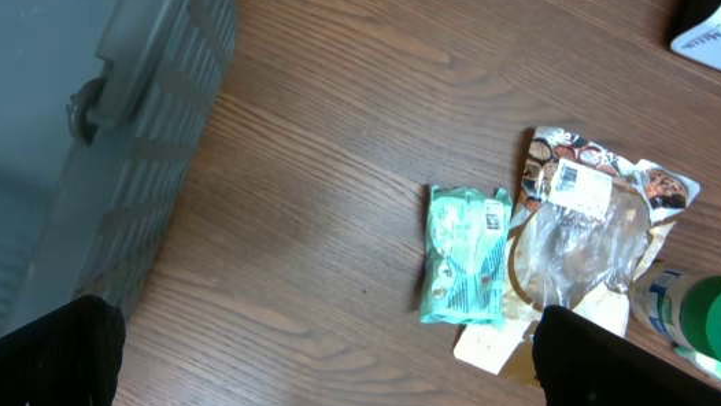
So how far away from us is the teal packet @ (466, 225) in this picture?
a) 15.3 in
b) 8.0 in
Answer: a
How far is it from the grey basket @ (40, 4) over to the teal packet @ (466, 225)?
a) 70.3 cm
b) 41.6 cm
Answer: b
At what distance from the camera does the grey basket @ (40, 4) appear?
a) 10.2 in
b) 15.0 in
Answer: b
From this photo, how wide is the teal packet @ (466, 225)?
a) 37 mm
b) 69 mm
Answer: b
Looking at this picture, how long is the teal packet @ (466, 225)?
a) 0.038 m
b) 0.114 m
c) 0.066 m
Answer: b
